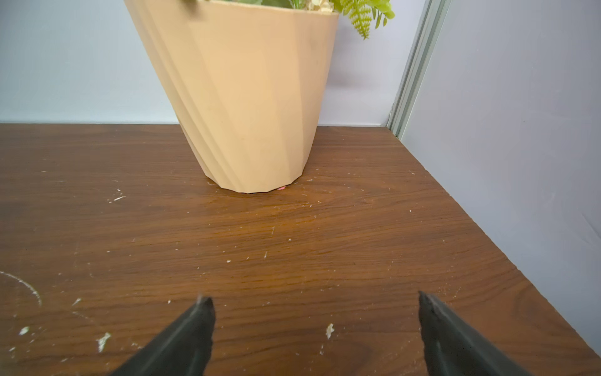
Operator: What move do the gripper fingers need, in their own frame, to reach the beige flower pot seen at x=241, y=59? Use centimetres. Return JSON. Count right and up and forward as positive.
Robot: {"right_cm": -5.8, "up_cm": 10.0, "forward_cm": 13.1}
